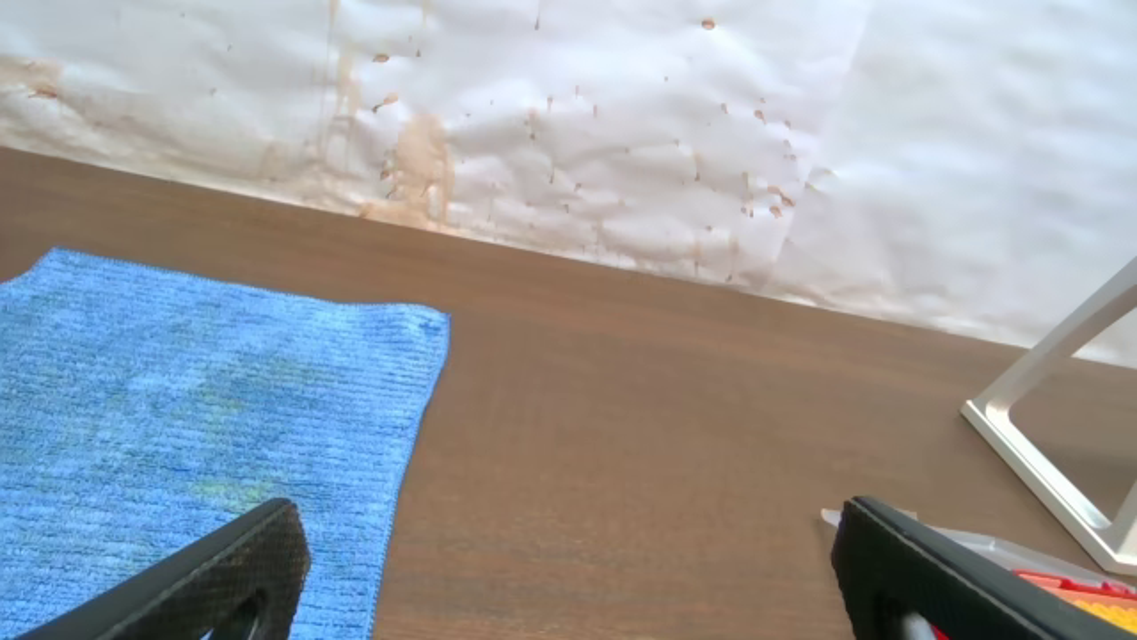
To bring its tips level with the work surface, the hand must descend 170 mm.
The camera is 248 mm above the work surface.
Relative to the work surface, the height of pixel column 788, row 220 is 87 mm.
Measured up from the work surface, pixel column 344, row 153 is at 59 mm.
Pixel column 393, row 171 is 51 mm above the work surface.
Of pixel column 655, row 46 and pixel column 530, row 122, pixel column 655, row 46 is higher.
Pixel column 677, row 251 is 28 mm above the work surface.
